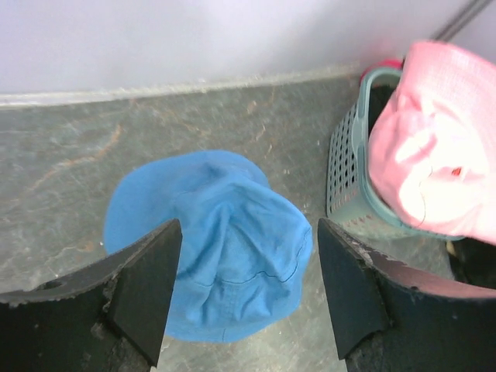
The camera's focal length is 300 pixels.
Tracing a straight line with your finger from the blue hat at (246,248) toward the pink hat at (432,139), do you move left or right?
Right
If this photo were rotated 180 degrees, which would then sit nearer the bottom edge, the pink hat at (432,139) or the blue hat at (246,248)?
The pink hat
Looking at a transparency of this image from the side where it reads correctly, is the pink hat at (432,139) to the left or right?
Right
Taking image rows numbered from the bottom, is the row of the blue hat at (246,248) minus the row of the pink hat at (432,139) negative or positive?
Negative
